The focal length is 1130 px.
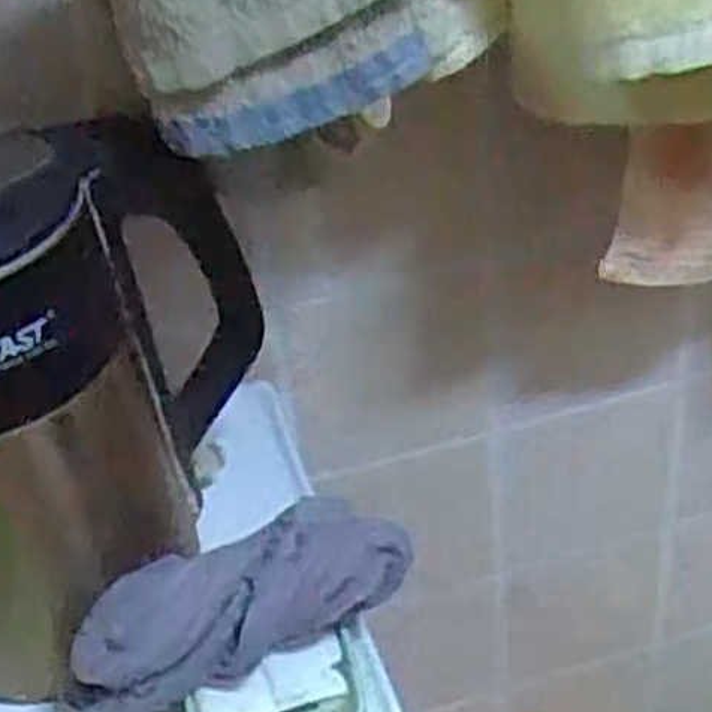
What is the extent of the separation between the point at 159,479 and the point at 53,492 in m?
0.062

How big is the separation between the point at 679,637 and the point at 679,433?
215mm

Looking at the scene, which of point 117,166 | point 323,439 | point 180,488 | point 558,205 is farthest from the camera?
point 323,439

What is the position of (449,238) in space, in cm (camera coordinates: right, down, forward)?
(5.8, -7.4, 70.4)

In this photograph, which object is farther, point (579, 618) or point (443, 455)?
point (579, 618)

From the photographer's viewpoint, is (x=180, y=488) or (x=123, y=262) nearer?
(x=123, y=262)

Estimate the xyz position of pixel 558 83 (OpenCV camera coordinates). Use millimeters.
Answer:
(100, -135, 553)

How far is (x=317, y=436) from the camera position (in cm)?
78.5

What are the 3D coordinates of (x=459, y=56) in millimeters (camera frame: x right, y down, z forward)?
(50, -146, 542)

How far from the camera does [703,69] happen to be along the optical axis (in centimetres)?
51.7

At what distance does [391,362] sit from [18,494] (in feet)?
1.051

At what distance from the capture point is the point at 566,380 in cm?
81.7

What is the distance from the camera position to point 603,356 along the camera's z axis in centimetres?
81.0

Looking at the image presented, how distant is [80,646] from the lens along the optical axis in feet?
1.651

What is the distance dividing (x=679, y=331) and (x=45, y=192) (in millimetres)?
494

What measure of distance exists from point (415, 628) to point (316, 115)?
1.767 feet

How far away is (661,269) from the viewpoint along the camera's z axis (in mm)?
687

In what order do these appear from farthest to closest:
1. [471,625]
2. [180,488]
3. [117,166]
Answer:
[471,625]
[180,488]
[117,166]

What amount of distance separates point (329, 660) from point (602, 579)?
1.461 feet

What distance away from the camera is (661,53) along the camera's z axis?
1.634 feet

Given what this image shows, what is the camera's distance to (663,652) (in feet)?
3.236

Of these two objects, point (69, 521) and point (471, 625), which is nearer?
point (69, 521)

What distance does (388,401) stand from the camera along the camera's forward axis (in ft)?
2.596
